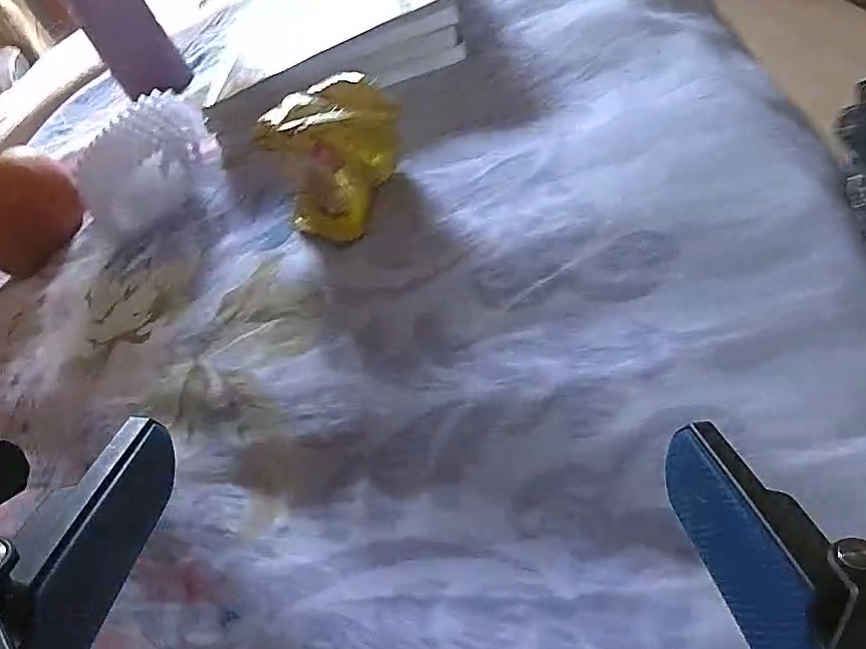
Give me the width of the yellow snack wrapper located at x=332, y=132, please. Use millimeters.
I'd estimate 46 millimeters.
